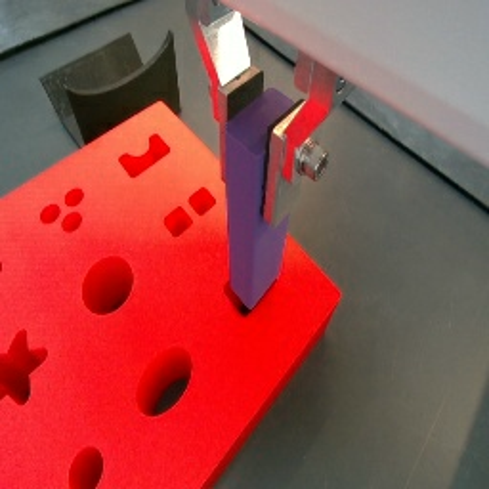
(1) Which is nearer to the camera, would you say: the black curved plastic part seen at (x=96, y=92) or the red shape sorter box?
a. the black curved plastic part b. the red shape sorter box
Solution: b
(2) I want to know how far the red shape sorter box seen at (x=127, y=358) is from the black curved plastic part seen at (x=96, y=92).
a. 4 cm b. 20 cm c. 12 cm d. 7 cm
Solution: b
